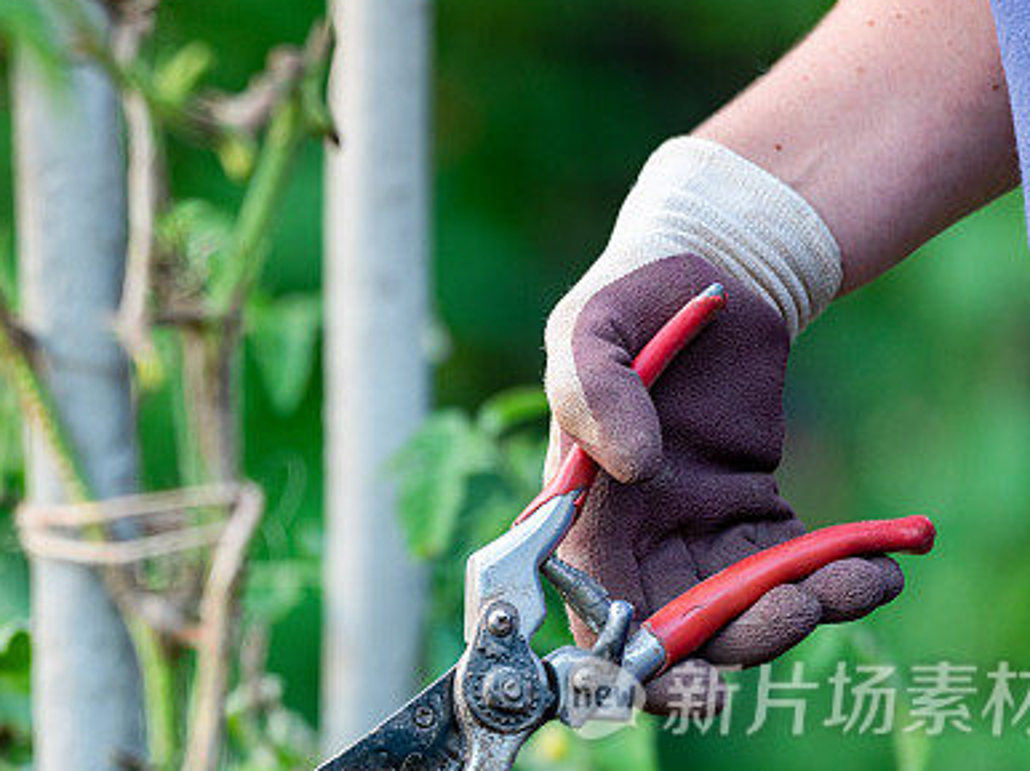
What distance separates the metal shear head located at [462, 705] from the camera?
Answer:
105 cm
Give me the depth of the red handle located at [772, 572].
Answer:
104 cm
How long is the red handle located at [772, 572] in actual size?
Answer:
9 cm
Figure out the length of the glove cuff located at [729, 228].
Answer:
7 cm
